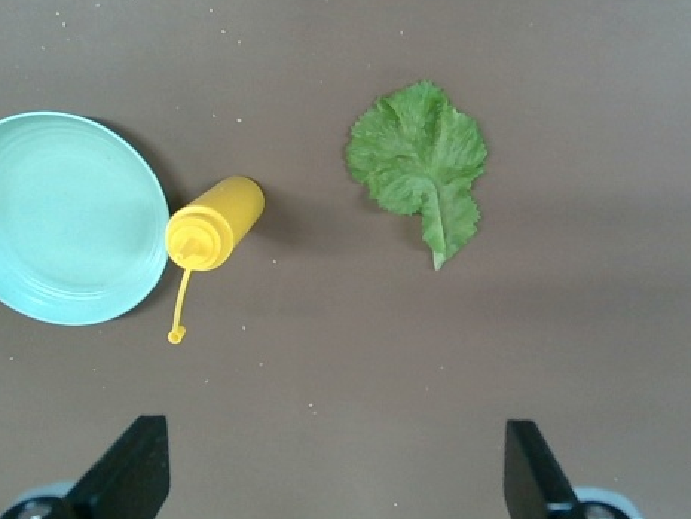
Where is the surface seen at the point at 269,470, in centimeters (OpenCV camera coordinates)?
(-8.0, 22.4, 63.2)

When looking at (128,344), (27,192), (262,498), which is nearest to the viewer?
(27,192)

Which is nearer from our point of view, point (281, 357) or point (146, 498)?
point (146, 498)

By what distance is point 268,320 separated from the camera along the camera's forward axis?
0.578m

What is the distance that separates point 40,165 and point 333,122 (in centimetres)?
26.9

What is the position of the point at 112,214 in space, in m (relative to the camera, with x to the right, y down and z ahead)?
(-0.215, -0.042, 0.543)

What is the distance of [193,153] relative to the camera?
0.529 meters

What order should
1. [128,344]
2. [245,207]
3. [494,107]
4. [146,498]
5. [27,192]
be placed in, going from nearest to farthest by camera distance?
[146,498]
[245,207]
[494,107]
[27,192]
[128,344]

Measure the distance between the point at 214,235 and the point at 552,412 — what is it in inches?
15.95

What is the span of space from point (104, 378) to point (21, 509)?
20.88 inches

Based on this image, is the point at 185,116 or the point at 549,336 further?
the point at 549,336

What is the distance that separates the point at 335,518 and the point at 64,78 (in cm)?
52.2

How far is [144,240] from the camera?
545 millimetres

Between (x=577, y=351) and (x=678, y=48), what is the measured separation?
11.88 inches

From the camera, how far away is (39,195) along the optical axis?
541 millimetres

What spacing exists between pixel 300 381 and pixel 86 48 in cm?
37.0

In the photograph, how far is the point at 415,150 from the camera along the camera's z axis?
20.11 inches

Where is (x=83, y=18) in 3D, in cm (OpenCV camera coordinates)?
(-22.6, -20.8, 49.6)

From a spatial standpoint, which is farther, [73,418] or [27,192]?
[73,418]

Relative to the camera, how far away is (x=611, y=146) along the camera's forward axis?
0.509 m

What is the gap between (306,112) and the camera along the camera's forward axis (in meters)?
0.513

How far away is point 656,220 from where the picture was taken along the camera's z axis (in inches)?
20.83

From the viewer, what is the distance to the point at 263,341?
585 millimetres
